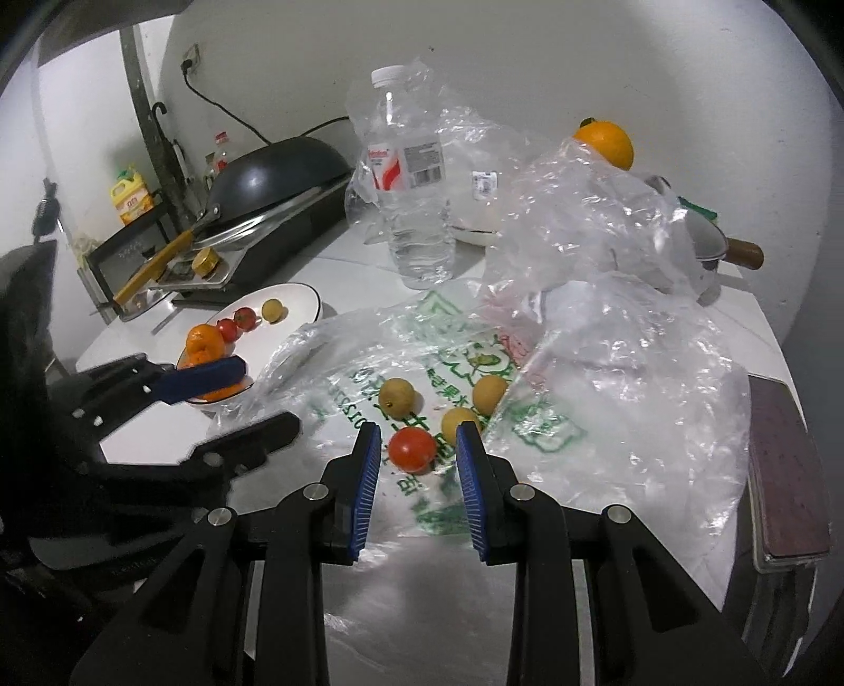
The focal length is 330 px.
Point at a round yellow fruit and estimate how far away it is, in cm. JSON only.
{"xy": [396, 396], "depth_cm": 21.0}
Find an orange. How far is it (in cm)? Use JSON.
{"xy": [203, 341], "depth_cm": 28.1}
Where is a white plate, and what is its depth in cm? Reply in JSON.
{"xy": [256, 346], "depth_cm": 31.3}
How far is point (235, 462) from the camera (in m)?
0.110
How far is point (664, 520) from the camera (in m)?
0.098
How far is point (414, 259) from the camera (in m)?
0.317
